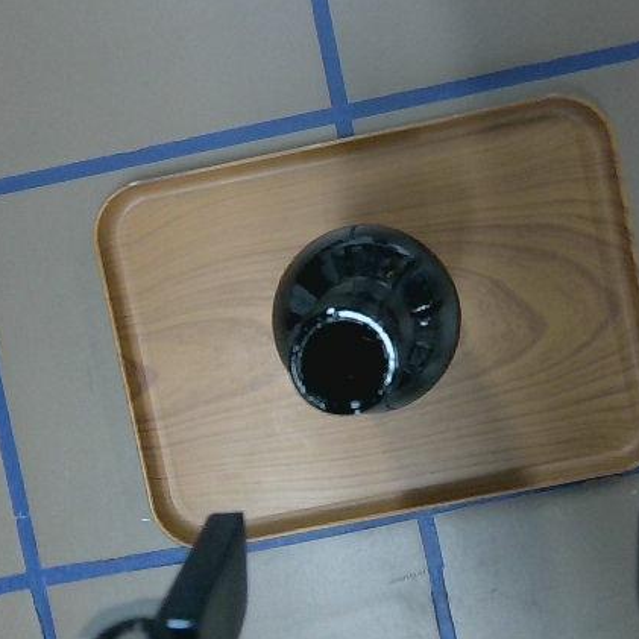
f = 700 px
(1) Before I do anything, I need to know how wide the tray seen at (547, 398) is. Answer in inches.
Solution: 12.4 in.
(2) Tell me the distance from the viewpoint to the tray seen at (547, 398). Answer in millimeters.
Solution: 421 mm.
